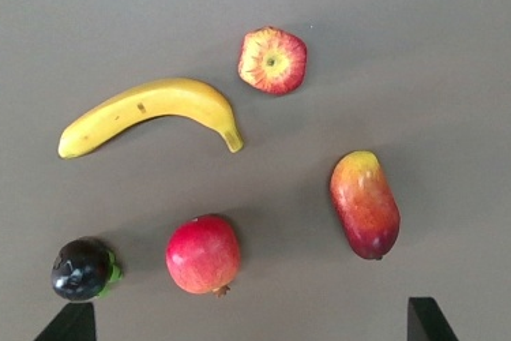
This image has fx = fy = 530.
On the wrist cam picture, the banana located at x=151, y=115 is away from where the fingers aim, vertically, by 2.6 cm up.
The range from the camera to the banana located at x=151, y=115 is 53.2 cm.
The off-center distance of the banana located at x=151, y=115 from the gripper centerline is 12.8 cm to the left.
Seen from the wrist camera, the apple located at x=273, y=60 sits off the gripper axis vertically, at 8.0 cm up.
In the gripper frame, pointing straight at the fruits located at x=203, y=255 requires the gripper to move down.
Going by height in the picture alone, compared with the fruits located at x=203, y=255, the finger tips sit lower.
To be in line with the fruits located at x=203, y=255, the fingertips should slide 7.7 cm to the left.
